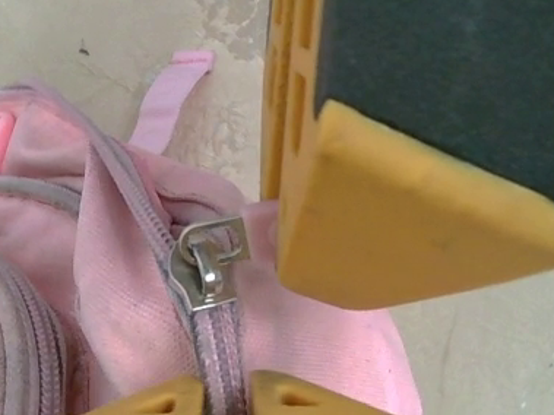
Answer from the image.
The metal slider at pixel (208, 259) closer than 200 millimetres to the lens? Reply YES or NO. YES
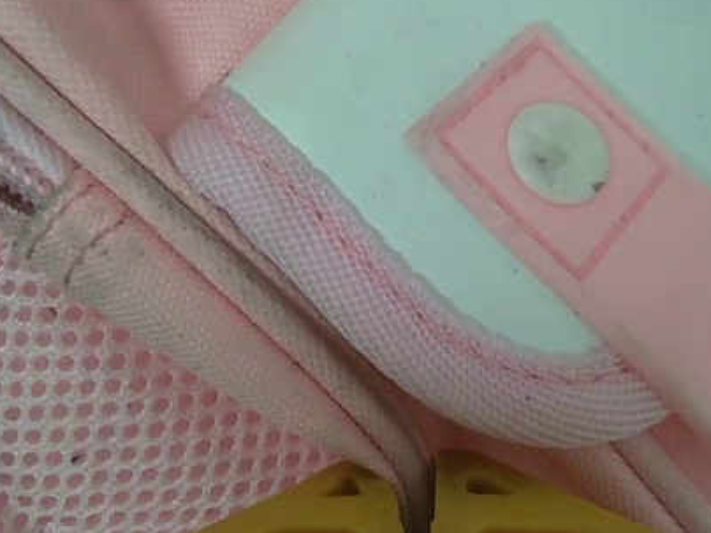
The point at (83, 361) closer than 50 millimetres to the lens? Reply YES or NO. NO
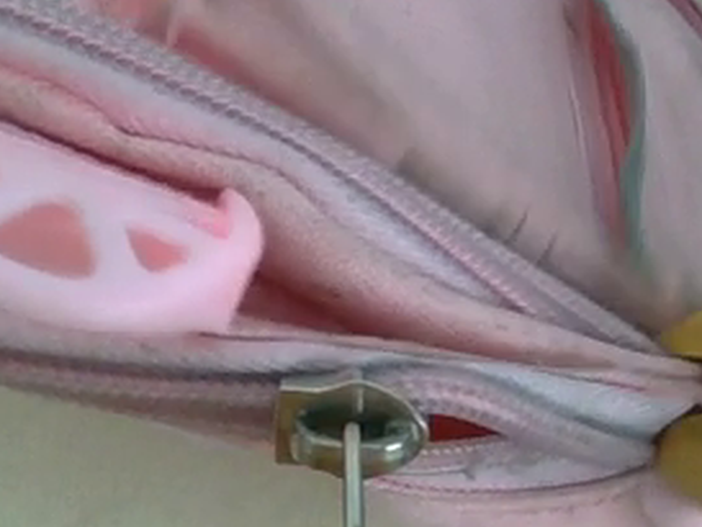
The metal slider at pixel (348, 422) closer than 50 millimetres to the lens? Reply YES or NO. NO
